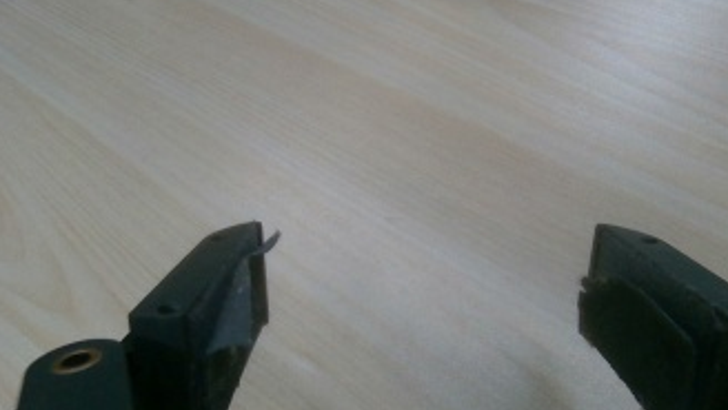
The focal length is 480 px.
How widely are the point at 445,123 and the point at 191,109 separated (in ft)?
0.322

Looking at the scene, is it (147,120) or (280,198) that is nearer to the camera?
(280,198)

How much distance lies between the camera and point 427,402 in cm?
12.3

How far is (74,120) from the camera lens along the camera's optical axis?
0.643 ft

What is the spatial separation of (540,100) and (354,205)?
0.256ft

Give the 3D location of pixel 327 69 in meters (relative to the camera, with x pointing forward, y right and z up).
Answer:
(0.194, -0.014, 0.054)

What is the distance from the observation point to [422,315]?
135 millimetres

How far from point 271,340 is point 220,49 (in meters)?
0.131

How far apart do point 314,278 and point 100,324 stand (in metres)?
0.066

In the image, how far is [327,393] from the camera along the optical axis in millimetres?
128

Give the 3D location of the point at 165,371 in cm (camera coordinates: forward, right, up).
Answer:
(6.5, -2.7, -2.3)

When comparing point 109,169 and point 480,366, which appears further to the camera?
point 109,169

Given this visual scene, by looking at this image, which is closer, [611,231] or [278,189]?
[611,231]

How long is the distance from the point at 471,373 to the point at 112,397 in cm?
9.3

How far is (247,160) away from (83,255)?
6.2cm

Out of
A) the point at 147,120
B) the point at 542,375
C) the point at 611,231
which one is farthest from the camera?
the point at 147,120

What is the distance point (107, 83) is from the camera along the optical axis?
0.676 feet

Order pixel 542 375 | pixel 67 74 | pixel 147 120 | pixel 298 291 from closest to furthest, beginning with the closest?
pixel 542 375, pixel 298 291, pixel 147 120, pixel 67 74

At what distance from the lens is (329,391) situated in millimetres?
128

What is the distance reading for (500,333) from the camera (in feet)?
0.427

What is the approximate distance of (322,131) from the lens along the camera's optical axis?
0.580 feet

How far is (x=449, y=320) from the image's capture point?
13.4cm

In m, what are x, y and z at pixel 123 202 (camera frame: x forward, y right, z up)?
(0.171, -0.084, 0.001)
